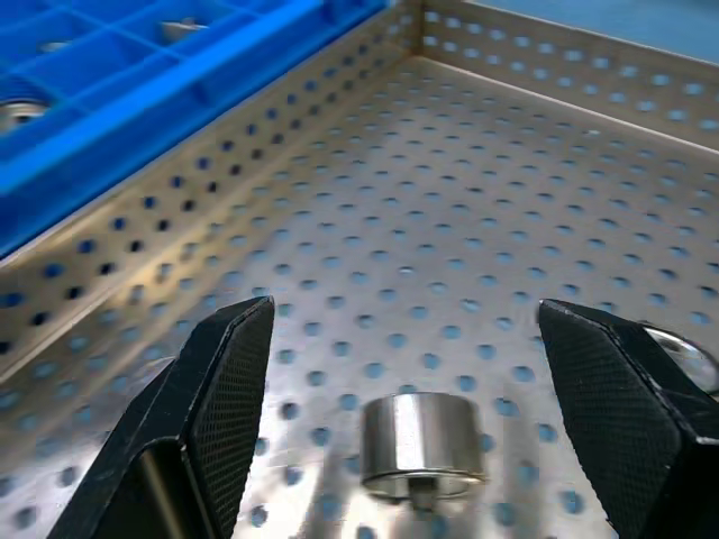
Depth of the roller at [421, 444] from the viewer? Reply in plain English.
From the viewpoint of this photo, the roller at [421, 444] is 12.4 centimetres away.
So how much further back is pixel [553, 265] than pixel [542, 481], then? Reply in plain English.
Relative to the camera, pixel [553, 265] is deeper than pixel [542, 481] by 5.2 centimetres.
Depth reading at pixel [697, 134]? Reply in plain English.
Pixel [697, 134] has a depth from the camera of 23.4 centimetres.
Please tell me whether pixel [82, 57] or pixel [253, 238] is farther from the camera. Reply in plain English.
Of the two, pixel [82, 57] and pixel [253, 238], the farther is pixel [82, 57].
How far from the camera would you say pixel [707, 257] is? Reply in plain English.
The distance between the lens and pixel [707, 257] is 19.2 centimetres.
